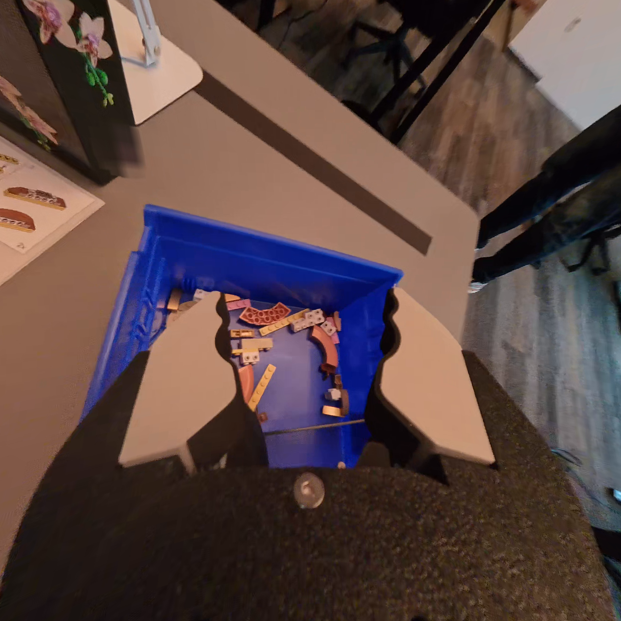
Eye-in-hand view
Say the depth of the tan brick located at (257, 343).
Options: 12.6 cm | 26.0 cm | 53.3 cm
-> 26.0 cm
Straight-line distance, the blue bin located at (268, 255) to the curved red studded plate located at (265, 314)?
Options: 17.1 cm | 8.1 cm
-> 8.1 cm
Taking depth into account, what's the distance between the tan brick located at (257, 343) and the long yellow strip located at (284, 323)?
Options: 2.5 cm | 3.8 cm
-> 3.8 cm
Is the blue bin located at (268, 255) more than 9 cm from where the picture was taken?
Options: No | Yes
-> Yes
What distance separates the spot at pixel (542, 391) from the camera?
Options: 50.1 cm | 146.2 cm | 249.8 cm | 85.6 cm
-> 146.2 cm
Between the spot at pixel (144, 77) and the spot at pixel (332, 10), which is further from where the shot was taken?
Options: the spot at pixel (332, 10) | the spot at pixel (144, 77)
-> the spot at pixel (332, 10)
I wonder if the curved red studded plate located at (265, 314) is further away from the camera than the spot at pixel (407, 405).
Options: No | Yes
-> Yes
